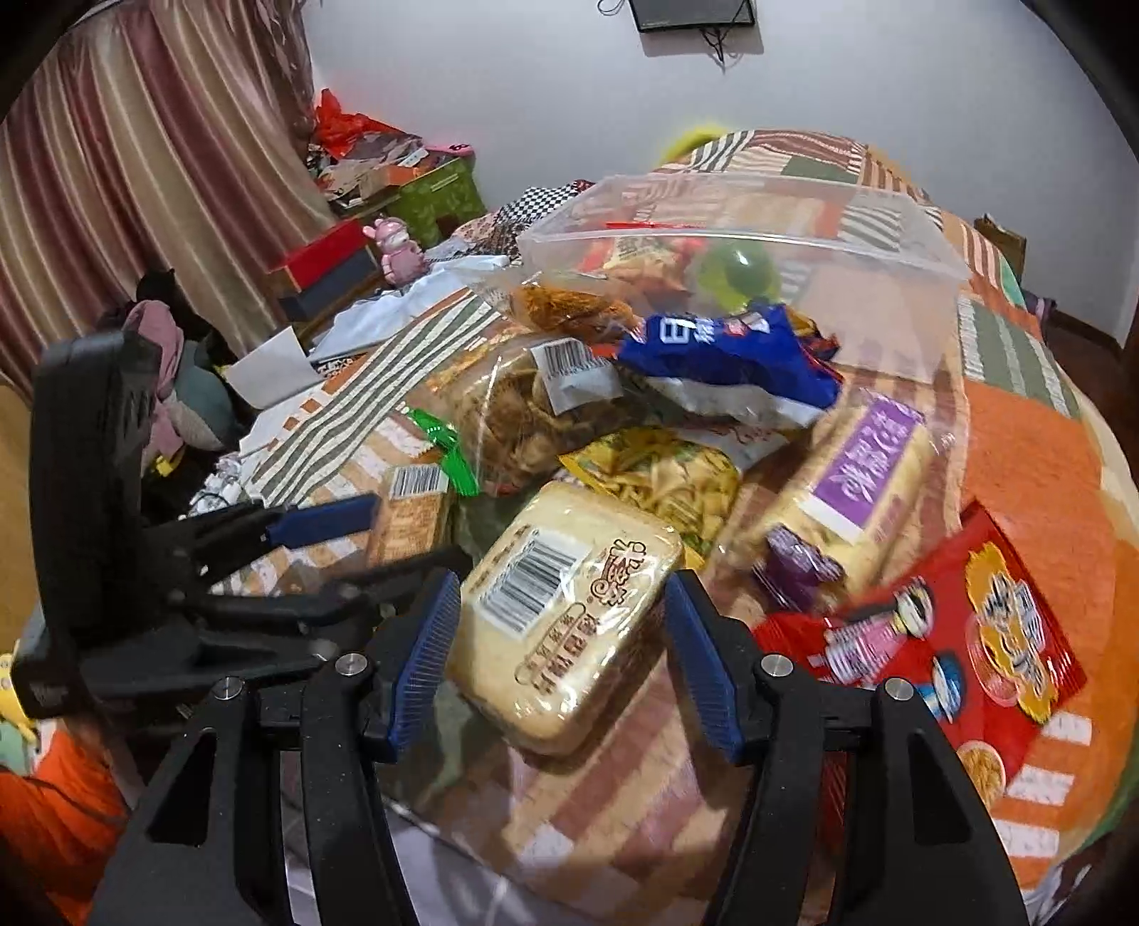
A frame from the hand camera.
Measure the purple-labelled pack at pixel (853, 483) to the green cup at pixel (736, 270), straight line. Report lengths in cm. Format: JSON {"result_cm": 12.9}
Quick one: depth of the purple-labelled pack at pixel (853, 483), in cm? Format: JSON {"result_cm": 12.2}
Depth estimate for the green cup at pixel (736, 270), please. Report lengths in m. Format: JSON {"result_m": 0.195}
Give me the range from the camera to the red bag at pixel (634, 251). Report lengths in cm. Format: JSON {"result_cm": 21.4}
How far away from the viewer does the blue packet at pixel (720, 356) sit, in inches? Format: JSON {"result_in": 5.4}
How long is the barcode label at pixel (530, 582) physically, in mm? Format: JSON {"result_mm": 32}
